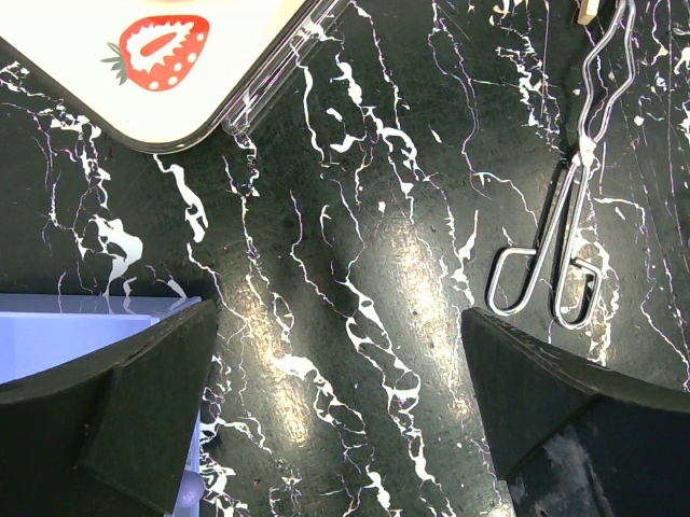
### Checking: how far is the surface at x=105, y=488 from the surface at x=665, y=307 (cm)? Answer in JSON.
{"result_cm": 35.1}

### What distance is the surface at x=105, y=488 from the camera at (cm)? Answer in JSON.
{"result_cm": 7.9}

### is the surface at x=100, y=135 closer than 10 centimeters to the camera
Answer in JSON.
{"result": false}

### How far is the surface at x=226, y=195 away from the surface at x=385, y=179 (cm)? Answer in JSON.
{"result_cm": 10.5}

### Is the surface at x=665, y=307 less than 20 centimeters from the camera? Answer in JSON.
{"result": false}

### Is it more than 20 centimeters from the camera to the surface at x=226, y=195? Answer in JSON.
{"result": true}

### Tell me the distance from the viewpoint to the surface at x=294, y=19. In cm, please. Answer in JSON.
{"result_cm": 26.2}

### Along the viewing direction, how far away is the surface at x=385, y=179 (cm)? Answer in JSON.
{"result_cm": 28.0}

